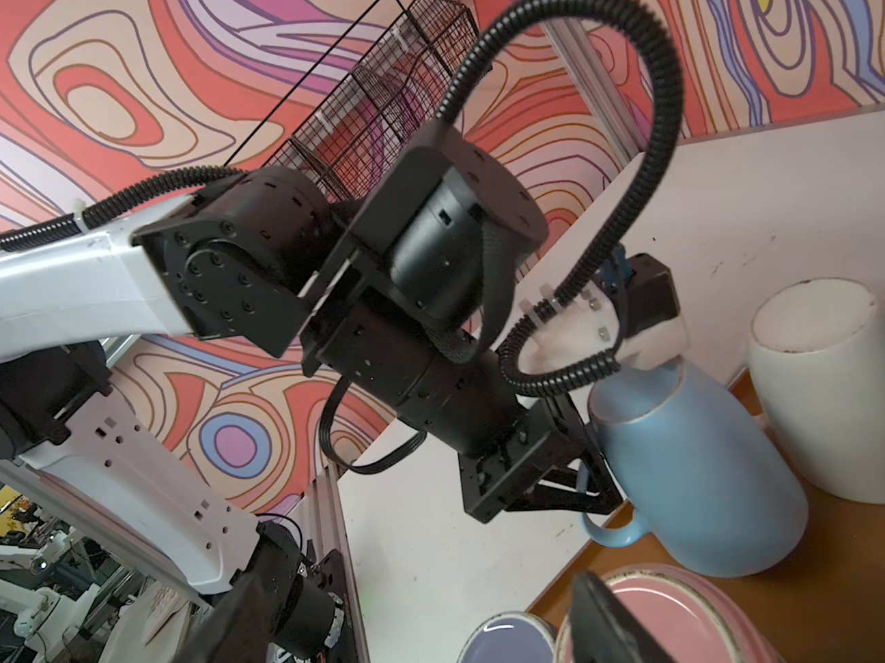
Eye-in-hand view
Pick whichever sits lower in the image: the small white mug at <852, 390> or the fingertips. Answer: The fingertips
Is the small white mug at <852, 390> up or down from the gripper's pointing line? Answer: Down
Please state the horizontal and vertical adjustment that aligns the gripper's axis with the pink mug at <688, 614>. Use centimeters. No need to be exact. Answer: Right: 11cm, down: 8cm
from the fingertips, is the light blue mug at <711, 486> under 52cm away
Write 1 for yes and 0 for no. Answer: 1
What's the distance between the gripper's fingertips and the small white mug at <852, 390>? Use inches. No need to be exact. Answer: 10in
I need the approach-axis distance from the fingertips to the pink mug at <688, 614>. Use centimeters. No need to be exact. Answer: 5cm
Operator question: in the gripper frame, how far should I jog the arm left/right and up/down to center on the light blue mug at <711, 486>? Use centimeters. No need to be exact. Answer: Right: 16cm, down: 8cm
